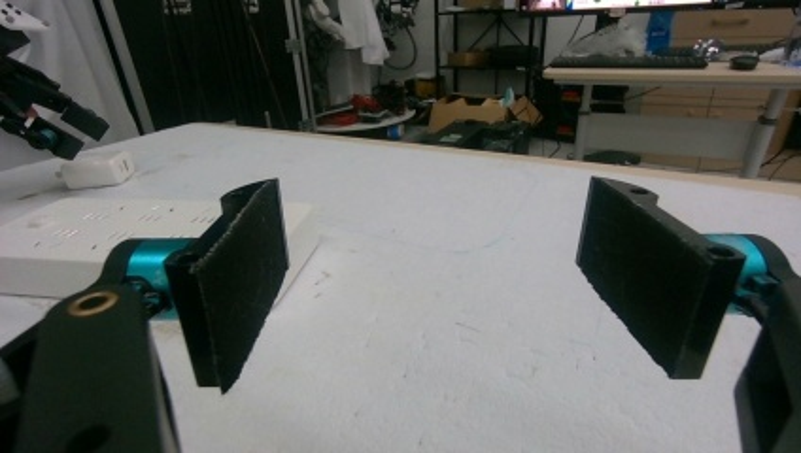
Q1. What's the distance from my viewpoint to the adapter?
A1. 42.2 cm

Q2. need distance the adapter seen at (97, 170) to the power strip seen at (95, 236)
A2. 20.7 cm

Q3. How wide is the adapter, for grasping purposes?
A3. 3.7 cm

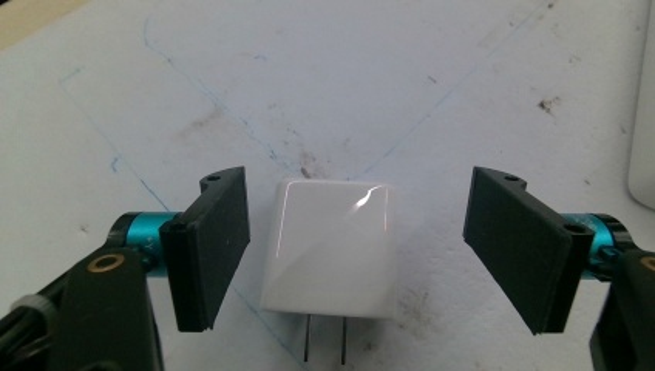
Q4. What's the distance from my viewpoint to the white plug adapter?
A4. 11.7 cm

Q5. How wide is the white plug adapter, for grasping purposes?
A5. 4.5 cm

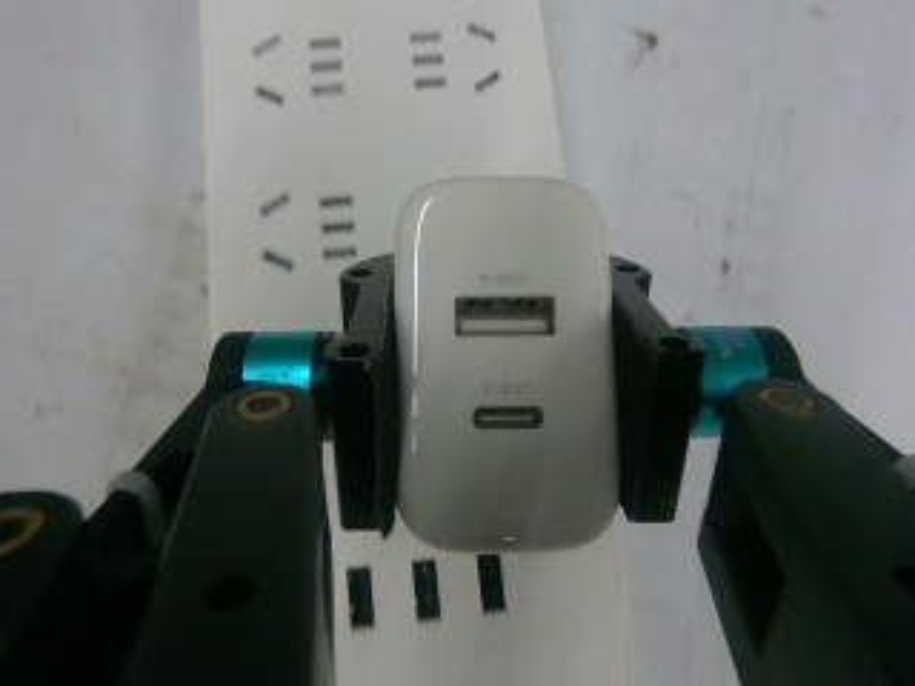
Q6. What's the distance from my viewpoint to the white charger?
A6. 9.6 cm

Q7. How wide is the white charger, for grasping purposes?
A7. 3.3 cm

